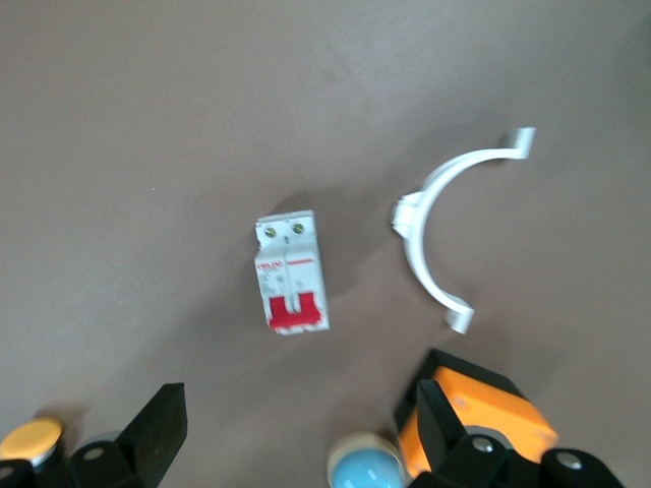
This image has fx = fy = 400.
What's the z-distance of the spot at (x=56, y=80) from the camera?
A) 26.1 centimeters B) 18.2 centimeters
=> A
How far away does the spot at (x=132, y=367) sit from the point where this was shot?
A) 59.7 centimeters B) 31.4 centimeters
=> B
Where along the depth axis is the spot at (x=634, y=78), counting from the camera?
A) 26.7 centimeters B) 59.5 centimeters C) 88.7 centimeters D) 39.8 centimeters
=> A
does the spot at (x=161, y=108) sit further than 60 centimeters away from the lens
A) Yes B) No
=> B
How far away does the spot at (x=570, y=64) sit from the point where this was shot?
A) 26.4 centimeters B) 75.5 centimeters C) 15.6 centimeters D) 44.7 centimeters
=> A
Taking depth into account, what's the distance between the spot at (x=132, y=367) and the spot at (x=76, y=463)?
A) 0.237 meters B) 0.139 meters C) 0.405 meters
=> A
